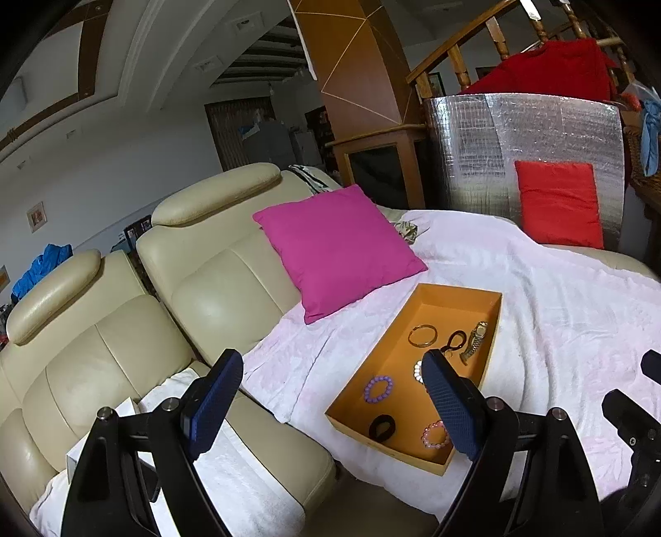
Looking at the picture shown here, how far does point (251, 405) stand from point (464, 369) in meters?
0.449

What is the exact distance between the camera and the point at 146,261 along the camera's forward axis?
2.158 ft

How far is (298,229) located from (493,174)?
0.957 metres

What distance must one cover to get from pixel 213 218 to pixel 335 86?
2.823ft

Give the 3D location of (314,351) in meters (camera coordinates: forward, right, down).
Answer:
(0.558, -0.036, 0.155)

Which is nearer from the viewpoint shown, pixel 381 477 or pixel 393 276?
pixel 381 477

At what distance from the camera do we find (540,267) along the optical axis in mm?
540

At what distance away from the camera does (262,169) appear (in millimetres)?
874

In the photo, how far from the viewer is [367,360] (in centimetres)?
42.3

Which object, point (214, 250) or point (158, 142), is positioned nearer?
point (214, 250)

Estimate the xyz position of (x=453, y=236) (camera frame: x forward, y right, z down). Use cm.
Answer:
(76.9, 41.5, -15.8)

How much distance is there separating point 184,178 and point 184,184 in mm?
109

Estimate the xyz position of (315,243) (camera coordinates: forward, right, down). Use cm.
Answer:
(68.0, -4.0, -10.6)

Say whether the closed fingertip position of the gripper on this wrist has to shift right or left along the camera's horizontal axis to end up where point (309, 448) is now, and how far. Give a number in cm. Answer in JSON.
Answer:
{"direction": "left", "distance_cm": 3.8}

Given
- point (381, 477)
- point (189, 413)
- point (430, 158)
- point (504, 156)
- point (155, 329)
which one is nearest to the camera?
point (189, 413)

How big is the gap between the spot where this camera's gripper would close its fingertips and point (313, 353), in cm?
44.5

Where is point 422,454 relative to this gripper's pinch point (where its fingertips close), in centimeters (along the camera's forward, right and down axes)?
(15.7, 13.4, 21.3)

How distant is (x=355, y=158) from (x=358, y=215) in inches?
22.12

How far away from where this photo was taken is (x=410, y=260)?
2.380 feet

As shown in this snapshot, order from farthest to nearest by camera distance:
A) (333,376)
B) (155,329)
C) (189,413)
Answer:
(155,329) → (333,376) → (189,413)

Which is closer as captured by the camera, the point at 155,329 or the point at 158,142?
the point at 155,329

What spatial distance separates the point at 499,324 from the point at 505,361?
0.334 feet

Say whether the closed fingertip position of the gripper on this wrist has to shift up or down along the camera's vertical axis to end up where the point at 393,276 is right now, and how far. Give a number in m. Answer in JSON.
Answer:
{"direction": "up", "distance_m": 0.054}

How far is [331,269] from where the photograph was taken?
26.01 inches

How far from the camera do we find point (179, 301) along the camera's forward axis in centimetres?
62.4

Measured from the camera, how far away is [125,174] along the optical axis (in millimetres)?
2671

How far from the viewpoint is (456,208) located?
45.65 inches
